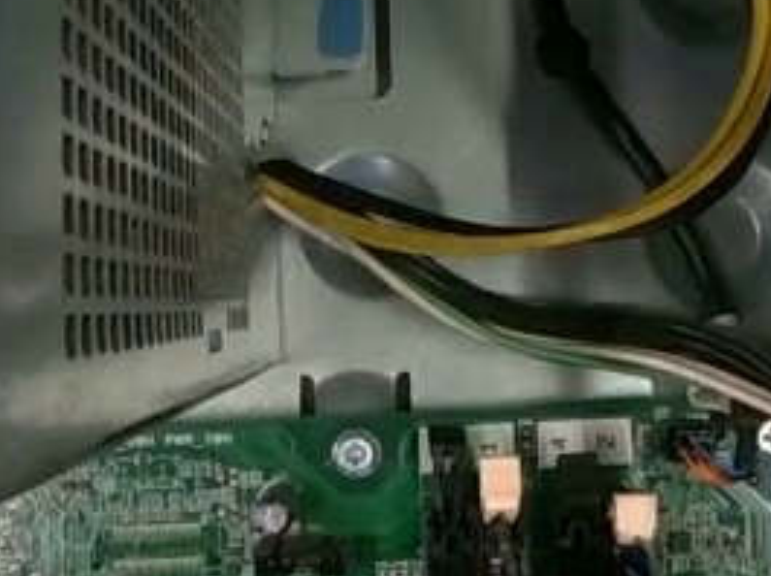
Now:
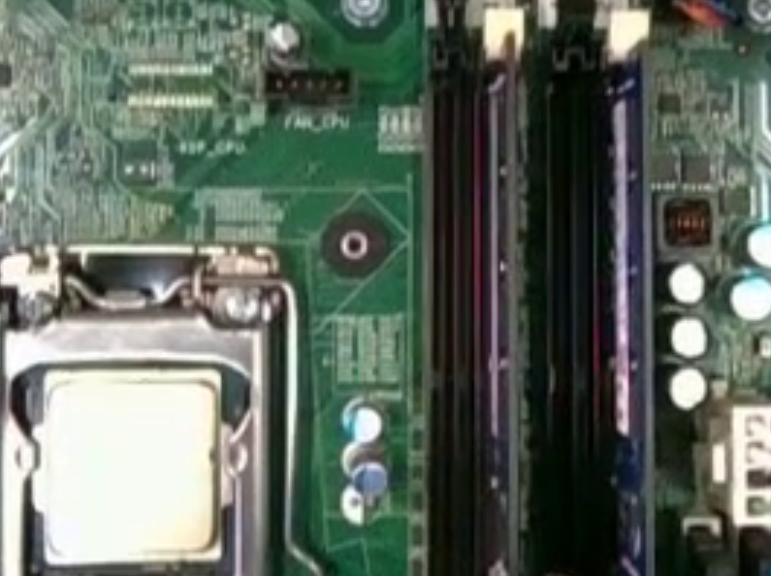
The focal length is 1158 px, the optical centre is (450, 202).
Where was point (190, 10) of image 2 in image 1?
[174, 468]
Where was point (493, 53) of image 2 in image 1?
[491, 515]
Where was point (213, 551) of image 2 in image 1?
out of view
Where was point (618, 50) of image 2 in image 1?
[624, 534]
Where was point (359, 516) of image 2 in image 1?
out of view
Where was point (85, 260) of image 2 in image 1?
out of view
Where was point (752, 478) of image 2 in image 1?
out of view
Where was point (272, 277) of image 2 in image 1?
out of view
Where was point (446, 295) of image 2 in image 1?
out of view
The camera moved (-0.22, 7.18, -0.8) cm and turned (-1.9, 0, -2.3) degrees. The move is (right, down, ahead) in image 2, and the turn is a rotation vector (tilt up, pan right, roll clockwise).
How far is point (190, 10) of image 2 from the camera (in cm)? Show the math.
In image 1: (174, 468)
Lens distortion: small
Corrected for the turn = (174, 468) rotated by (1.9, 0, 2.3) degrees = (166, 417)
Parallax in y = 417 - 10 = 407 px
Pixels from centre = 417 - 202 = 215 px
Depth = (focal length * move down - pixels from centre * move ahead) / parallax = (1158 * 7.18 - 215 * (-0.8)) / 407 = (8314.44 - (-172)) / 407 = 8486.44 / 407 = 20.9 cm
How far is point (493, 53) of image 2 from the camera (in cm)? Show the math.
In image 1: (491, 515)
Lens distortion: small
Corrected for the turn = (491, 515) rotated by (1.9, 0, 2.3) degrees = (479, 476)
Parallax in y = 476 - 53 = 423 px
Pixels from centre = 476 - 202 = 274 px
Depth = (focal length * move down - pixels from centre * move ahead) / parallax = (1158 * 7.18 - 274 * (-0.8)) / 423 = (8314.44 - (-219.2)) / 423 = 8533.64 / 423 = 20.2 cm
